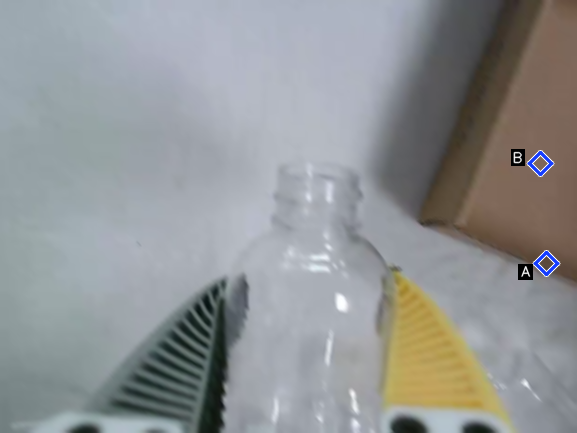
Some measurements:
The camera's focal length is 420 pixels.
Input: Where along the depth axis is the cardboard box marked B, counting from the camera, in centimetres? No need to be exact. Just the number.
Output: 21
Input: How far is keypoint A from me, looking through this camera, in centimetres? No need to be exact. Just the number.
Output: 21
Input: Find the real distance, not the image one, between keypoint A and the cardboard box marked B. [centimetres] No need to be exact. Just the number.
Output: 5
